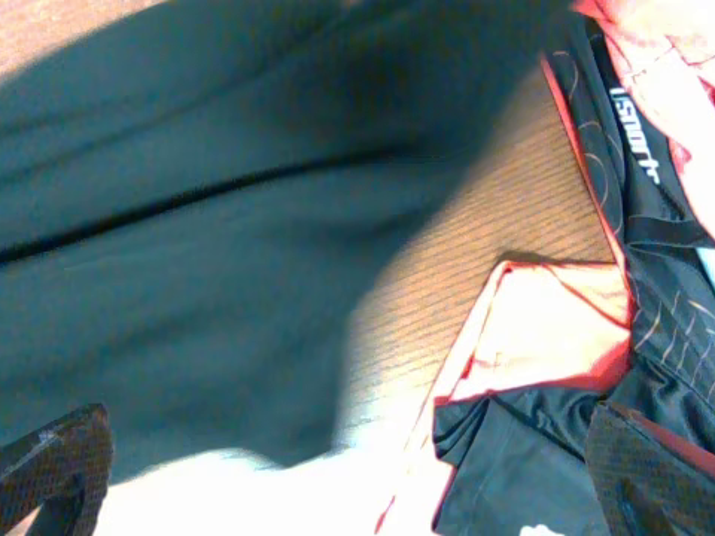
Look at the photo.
Is the black fabric seen at (143, 231) positioned on the right or on the left of the white logo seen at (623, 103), as seen in the image?
Answer:
left
Relative to the photo, should the white logo be pushed down or up so it arrives at the black fabric seen at (143, 231)?
Answer:
down
